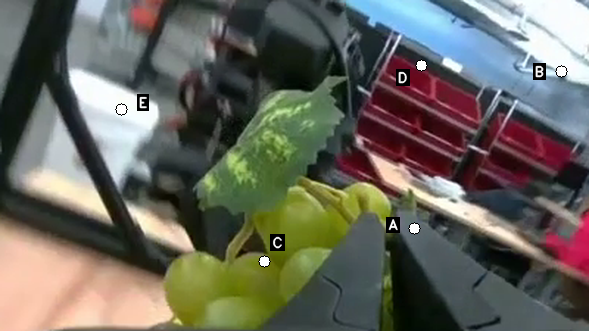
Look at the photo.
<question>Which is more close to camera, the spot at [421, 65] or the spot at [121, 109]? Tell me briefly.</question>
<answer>The spot at [121, 109], it seems.</answer>
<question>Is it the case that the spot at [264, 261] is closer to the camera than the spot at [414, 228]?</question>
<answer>No</answer>
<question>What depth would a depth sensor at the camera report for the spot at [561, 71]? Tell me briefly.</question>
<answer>About 4.42 m.</answer>
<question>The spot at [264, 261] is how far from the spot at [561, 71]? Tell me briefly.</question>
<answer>About 5.12 m.</answer>
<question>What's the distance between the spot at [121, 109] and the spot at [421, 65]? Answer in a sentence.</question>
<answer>I get 3.06 m.</answer>
